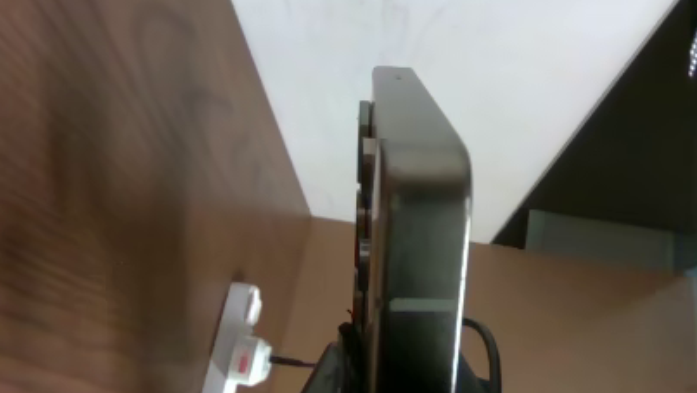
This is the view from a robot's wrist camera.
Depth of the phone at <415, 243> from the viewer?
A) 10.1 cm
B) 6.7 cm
B
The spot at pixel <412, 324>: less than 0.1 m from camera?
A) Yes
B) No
A
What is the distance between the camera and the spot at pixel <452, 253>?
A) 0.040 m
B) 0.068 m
B
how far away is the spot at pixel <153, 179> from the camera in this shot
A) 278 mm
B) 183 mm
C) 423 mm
C
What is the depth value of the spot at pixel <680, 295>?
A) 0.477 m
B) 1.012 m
B
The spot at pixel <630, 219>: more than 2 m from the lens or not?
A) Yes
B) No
B
